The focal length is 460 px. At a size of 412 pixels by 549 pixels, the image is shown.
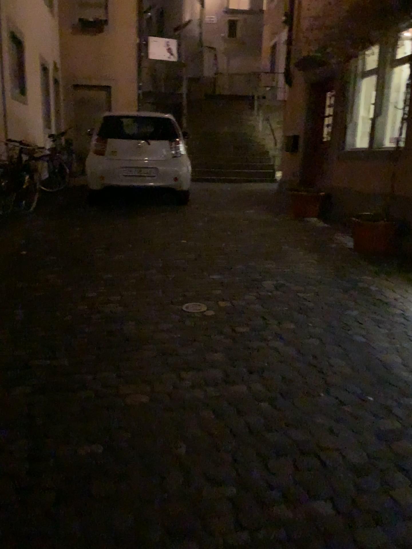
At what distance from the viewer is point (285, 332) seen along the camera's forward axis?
3.02m

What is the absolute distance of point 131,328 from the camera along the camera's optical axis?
308 cm

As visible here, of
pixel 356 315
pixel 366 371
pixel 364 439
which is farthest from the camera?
pixel 356 315

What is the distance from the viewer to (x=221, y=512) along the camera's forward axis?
162 centimetres

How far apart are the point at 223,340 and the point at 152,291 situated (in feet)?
3.34

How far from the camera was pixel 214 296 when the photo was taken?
3625mm

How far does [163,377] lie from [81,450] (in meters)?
0.65

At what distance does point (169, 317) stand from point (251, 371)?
0.89 metres

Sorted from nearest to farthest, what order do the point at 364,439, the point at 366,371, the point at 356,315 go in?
1. the point at 364,439
2. the point at 366,371
3. the point at 356,315

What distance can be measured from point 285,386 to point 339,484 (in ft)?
2.27

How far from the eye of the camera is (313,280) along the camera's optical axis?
157 inches

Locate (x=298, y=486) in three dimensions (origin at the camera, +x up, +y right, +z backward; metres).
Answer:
(-0.84, 0.36, -1.75)

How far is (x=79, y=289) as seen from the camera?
3.75 meters

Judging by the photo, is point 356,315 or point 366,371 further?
point 356,315

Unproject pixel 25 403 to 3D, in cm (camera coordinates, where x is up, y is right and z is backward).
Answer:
(-66, -88, -223)

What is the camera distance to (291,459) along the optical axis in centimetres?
189

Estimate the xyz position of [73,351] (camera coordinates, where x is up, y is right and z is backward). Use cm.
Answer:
(-50, -80, -276)

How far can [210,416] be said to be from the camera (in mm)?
2160

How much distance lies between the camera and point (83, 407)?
7.25ft

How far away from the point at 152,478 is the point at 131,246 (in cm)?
339

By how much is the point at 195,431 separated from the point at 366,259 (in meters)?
3.21
